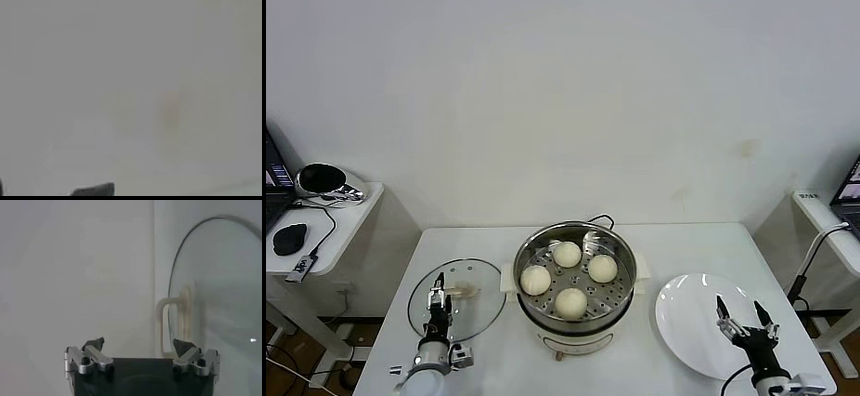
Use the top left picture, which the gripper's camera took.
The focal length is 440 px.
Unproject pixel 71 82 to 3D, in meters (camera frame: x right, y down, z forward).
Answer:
(-0.083, -0.023, 0.644)

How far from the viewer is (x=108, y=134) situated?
65.3 centimetres

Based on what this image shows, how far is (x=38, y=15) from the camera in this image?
0.632m

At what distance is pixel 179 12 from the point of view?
2.017 ft

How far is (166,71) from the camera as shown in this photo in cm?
63.1

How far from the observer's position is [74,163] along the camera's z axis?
665mm

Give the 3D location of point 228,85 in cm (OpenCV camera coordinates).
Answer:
(14.5, -1.7, 62.7)

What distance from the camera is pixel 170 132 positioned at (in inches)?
25.41

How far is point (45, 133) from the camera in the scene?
661 millimetres

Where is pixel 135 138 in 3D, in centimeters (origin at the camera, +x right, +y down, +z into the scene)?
(0.8, 6.0, 65.1)

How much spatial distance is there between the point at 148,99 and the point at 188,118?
6.7 cm

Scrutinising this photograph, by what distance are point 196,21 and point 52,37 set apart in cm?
20.8

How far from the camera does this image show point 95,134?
0.655 m

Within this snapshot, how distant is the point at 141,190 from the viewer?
0.664 meters

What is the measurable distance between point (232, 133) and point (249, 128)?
0.027 meters

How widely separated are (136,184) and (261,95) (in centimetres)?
23.1
